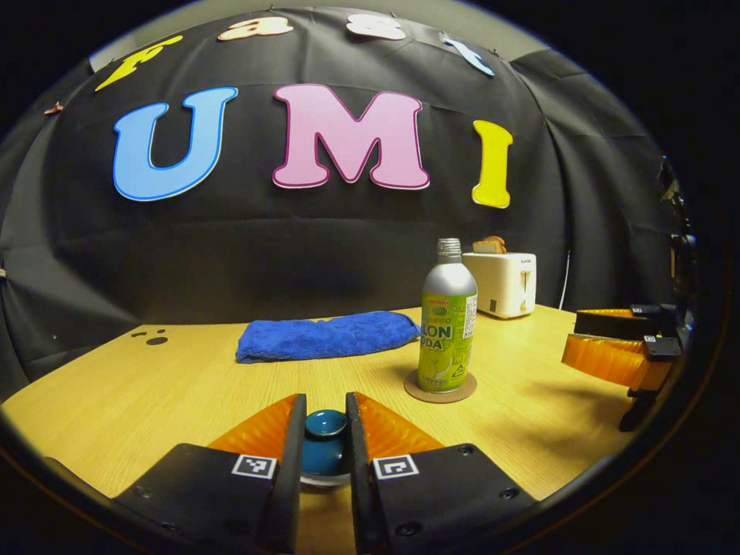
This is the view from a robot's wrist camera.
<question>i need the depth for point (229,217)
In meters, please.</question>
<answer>about 0.480 m</answer>
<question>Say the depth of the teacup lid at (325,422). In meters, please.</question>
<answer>about 0.113 m</answer>
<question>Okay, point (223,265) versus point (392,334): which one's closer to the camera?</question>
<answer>point (392,334)</answer>
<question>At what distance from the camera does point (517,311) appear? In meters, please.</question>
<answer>about 0.539 m</answer>
